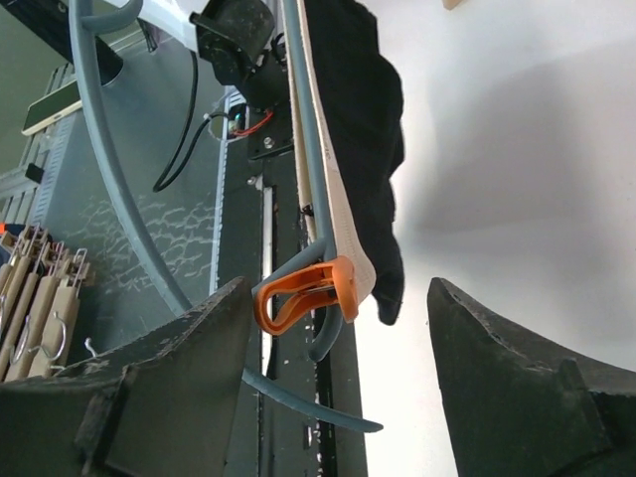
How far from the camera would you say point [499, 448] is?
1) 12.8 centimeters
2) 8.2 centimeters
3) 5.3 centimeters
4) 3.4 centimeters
2
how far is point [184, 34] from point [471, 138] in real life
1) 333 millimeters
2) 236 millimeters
1
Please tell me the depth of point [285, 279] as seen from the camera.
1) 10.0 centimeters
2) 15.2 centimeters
2
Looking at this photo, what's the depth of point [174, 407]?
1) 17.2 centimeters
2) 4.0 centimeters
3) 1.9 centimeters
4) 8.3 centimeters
4
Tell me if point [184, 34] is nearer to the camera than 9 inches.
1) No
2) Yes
1
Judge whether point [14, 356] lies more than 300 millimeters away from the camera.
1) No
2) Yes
2
